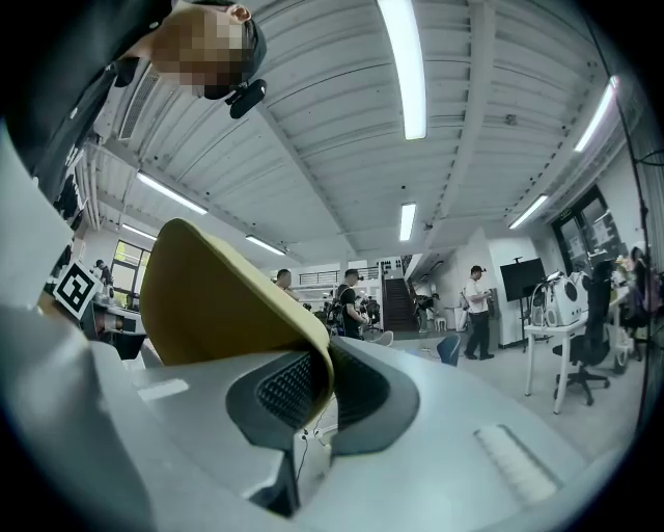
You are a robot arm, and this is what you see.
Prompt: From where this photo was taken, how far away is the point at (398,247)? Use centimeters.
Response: 423.1 centimeters

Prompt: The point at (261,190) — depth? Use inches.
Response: 86.9 inches

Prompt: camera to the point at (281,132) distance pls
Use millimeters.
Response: 1326 millimeters

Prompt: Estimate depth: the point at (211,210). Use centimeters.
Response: 237.0 centimeters

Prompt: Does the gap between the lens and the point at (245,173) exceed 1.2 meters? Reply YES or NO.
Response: YES

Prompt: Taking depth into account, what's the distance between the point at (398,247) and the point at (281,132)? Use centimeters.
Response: 391.8 centimeters

